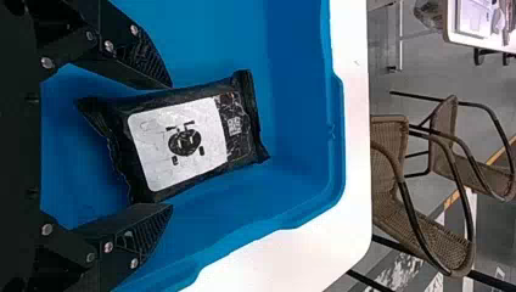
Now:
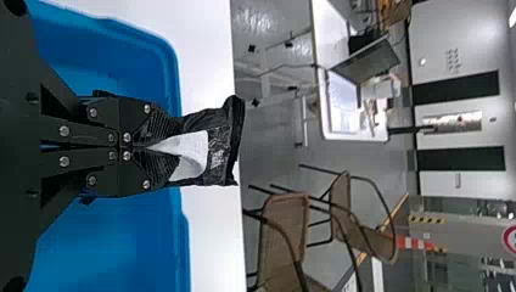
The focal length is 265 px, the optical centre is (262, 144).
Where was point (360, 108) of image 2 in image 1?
[495, 4]
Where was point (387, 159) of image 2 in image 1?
[499, 89]
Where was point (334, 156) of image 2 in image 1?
[431, 83]
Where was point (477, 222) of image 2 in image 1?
out of view
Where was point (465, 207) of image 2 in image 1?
out of view
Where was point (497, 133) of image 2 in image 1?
out of view
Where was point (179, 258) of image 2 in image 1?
[333, 126]
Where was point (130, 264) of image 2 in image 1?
[270, 139]
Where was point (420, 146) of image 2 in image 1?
out of view
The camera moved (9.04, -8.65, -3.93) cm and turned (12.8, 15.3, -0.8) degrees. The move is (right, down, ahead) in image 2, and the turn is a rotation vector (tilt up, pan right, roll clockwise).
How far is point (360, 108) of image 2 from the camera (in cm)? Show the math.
Match in image 1: (495, 4)
Lens distortion: small
Corrected for the turn = (495, 4) rotated by (-12.8, -15.3, 0.8) degrees = (381, 90)
Disparity in x = 381 - 360 = 21 px
Pixels from centre = 381 - 262 = 119 px
Depth = (focal length * move right - pixels from centre * move ahead) / disparity = (265 * 9.04 - 119 * (-3.93)) / 21 = (2395.6 - (-467.67)) / 21 = 2863.27 / 21 = 136.3 cm
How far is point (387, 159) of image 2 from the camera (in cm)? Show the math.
Match in image 1: (499, 89)
Lens distortion: small
Corrected for the turn = (499, 89) rotated by (-12.8, -15.3, 0.8) degrees = (392, 156)
Disparity in x = 392 - 387 = 5 px, too small to triangulate
Depth by eye ~ 551.0 cm
